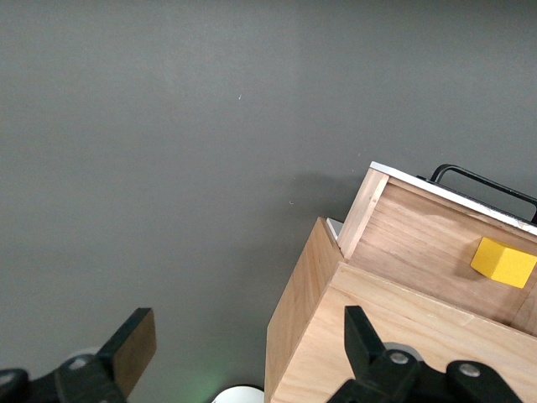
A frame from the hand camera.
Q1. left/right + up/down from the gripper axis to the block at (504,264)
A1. You'd move 0.328 meters right and 0.042 meters down.

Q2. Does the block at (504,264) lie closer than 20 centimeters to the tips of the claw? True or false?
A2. false

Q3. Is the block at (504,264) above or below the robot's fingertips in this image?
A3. In the image, the block at (504,264) is above the robot's fingertips.

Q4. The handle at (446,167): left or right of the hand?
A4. Easy: right.

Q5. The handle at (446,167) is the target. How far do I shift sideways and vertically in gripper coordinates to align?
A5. Shift 0.243 meters right and 0.089 meters up.

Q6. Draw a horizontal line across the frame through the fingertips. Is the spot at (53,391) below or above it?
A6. In the frame, the spot at (53,391) is below the fingertips.

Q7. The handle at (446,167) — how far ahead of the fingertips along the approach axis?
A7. Estimated 0.274 meters.

